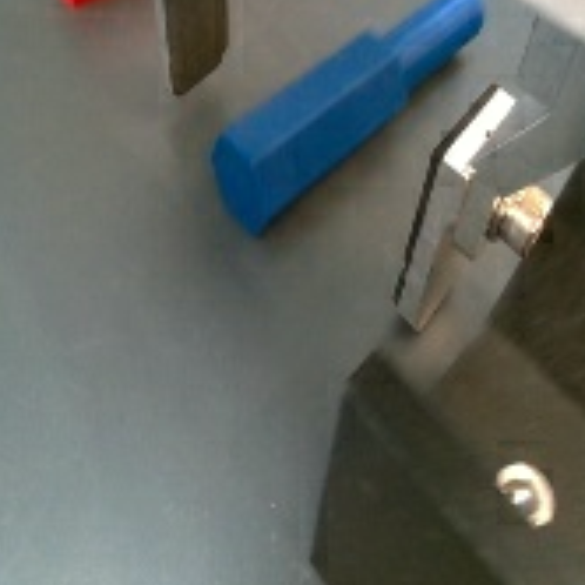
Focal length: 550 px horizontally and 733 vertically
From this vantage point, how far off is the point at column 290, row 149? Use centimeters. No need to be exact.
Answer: 14 centimeters
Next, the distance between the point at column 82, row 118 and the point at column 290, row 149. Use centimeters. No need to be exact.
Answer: 7 centimeters
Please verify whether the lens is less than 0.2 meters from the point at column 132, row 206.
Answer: yep
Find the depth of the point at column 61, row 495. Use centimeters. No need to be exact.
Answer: 11 centimeters
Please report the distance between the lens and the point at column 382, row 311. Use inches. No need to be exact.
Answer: 5 inches
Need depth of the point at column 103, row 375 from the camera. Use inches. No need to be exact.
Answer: 5 inches
